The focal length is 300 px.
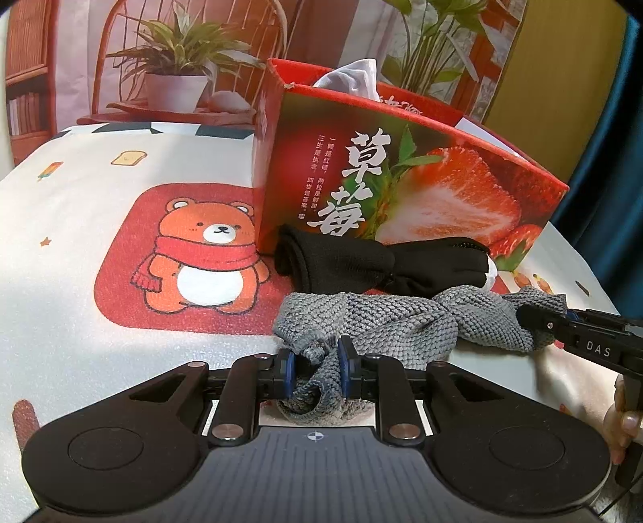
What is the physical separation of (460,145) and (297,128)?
113mm

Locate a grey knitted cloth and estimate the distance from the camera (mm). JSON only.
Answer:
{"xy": [402, 322], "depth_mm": 157}

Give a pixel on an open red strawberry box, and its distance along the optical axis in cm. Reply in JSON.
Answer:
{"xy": [402, 181], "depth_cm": 19.5}

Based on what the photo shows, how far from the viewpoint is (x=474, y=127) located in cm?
34.8

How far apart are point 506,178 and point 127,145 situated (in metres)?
0.436

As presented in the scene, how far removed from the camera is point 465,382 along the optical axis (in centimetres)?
8.0

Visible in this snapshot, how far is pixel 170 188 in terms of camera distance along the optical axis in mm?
262

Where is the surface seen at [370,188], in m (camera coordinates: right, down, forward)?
(0.037, -0.056, 0.196)

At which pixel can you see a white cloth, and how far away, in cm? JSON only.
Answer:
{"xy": [354, 77], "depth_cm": 17.8}

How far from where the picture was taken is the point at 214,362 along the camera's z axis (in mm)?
153

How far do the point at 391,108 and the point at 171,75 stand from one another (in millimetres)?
527

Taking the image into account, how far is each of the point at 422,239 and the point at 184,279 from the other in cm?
18.6

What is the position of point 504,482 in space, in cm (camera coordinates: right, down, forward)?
(3.5, 3.9, 3.7)

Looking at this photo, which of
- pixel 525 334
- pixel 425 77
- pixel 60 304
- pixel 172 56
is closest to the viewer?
pixel 60 304

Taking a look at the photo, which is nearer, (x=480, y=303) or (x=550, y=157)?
(x=480, y=303)

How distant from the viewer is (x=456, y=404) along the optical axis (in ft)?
0.217

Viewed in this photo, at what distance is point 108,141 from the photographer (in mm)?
320

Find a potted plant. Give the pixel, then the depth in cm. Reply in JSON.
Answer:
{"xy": [177, 77], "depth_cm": 45.4}

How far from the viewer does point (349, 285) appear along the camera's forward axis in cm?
19.8

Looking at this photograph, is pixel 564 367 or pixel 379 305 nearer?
pixel 379 305

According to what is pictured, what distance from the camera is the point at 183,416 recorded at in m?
0.066
